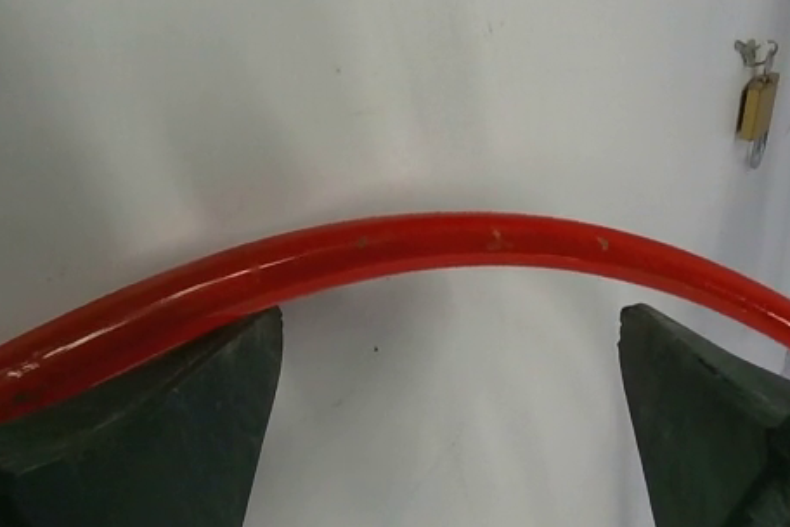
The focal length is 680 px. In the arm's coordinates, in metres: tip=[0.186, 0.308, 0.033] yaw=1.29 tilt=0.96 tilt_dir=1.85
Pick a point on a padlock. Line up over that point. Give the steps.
Padlock: at (759, 97)
Going straight down, the gripper lands at: (337, 275)
Error right in the picture ≈ 0.306 m
Error up in the picture ≈ -0.008 m (measured in the arm's xy plane; from this camera angle, the point appears above the landing spot)
Picture right, in the arm's axes = (cos(yaw), sin(yaw)) = (cos(1.29), sin(1.29)) = (0.277, 0.961)
Picture up, in the arm's axes = (-sin(yaw), cos(yaw)) = (-0.961, 0.277)
Move = error right × picture right + error up × picture up = 0.306 × (0.277, 0.961) + (-0.008) × (-0.961, 0.277) = (0.092, 0.292) m
New position = tip + move = (0.186, 0.308) + (0.092, 0.292) = (0.278, 0.600) m
Distance to move = √(0.092² + 0.292²) = 0.306 m
Already lined up (within 0.02 m)? 0.306 ≥ 0.02, so no
